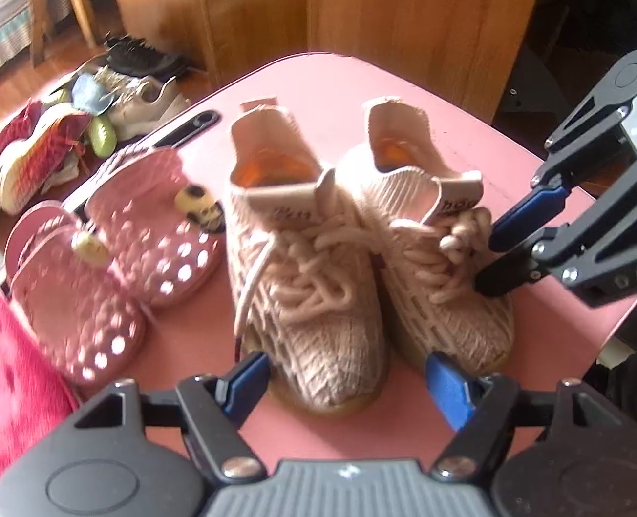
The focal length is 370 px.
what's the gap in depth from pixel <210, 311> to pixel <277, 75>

12.2 centimeters

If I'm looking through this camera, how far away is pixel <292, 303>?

15.6 centimeters

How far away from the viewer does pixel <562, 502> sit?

3.9 centimeters

